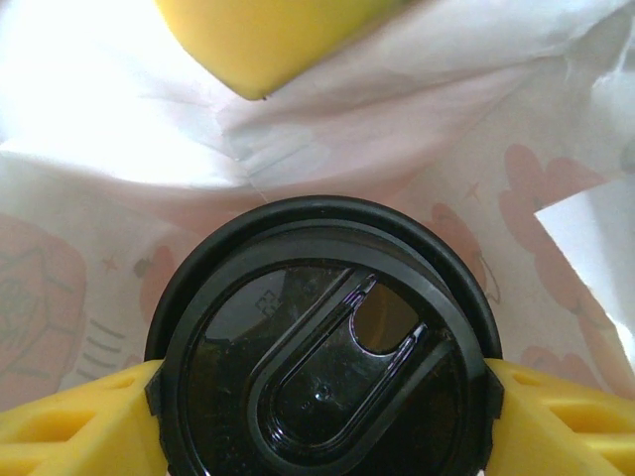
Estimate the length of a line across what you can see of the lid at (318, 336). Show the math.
Actual size ~ 8.3 cm
Opposite edges: (149, 337), (497, 335)
Size in pixels = sqrt((497 - 149)**2 + (337 - 335)**2) = 348 px
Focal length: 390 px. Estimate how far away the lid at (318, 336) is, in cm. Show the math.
Distance = focal length * actual size / size in pixels = 390 * 8.3 / 348 = 9.3 cm
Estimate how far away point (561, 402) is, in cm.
7.0
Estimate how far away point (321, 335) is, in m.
0.08
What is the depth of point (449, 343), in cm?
8.2
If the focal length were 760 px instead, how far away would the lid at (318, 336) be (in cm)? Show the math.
Distance = focal length * actual size / size in pixels = 760 * 8.3 / 348 = 18.1 cm
